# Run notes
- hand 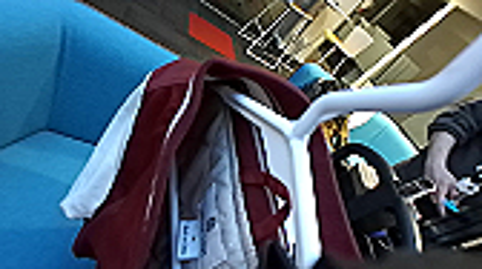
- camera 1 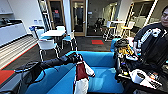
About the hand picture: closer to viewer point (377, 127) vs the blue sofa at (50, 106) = blue sofa at (50, 106)
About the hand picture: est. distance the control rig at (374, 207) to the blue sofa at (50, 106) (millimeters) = 855
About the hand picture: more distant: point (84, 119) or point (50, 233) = point (84, 119)
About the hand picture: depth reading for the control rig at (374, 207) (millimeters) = 618
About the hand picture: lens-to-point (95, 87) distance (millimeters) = 653
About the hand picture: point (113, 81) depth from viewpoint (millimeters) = 651
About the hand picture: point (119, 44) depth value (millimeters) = 623
